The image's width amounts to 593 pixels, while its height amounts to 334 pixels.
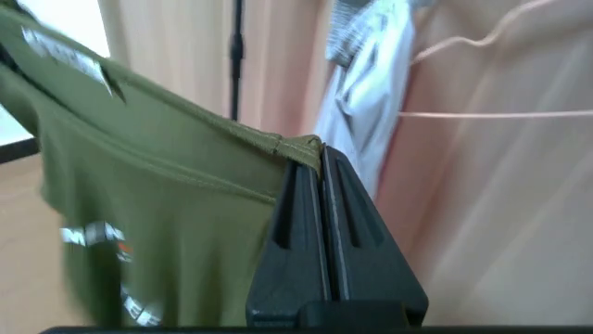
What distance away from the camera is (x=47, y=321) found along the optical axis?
2.921 ft

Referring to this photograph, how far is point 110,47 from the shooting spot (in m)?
1.11

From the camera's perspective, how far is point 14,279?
97.5 centimetres

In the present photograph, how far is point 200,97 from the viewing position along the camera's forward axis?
996mm

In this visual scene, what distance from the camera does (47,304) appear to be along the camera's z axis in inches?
36.27

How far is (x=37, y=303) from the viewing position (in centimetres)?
92.2

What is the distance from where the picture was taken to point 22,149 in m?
1.45

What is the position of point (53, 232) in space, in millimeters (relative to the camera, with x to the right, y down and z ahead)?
(-924, 249, 1135)

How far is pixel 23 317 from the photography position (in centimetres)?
88.9

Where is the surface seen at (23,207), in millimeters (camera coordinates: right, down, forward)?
(-1107, 163, 1210)

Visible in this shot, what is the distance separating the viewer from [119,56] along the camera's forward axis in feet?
3.67
